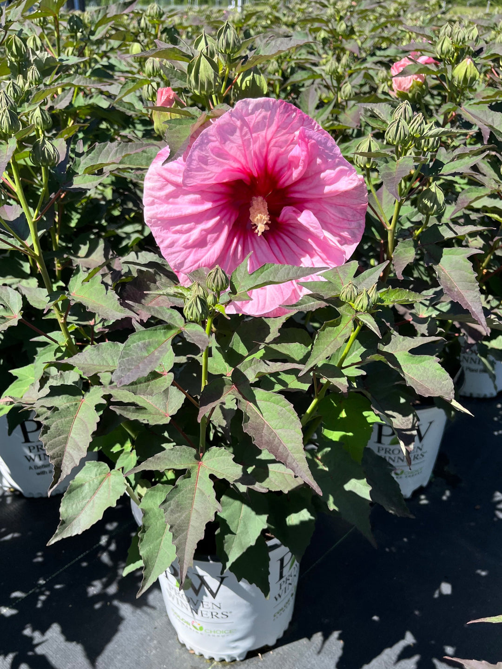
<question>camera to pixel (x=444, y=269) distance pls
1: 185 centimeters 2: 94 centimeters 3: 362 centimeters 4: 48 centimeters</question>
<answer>2</answer>
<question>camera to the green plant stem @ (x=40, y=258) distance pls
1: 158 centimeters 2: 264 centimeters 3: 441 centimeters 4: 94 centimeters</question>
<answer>4</answer>
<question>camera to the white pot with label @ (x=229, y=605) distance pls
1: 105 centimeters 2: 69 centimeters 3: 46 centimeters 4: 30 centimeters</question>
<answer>1</answer>
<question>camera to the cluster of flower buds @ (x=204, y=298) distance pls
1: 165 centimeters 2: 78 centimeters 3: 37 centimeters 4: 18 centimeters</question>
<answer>2</answer>
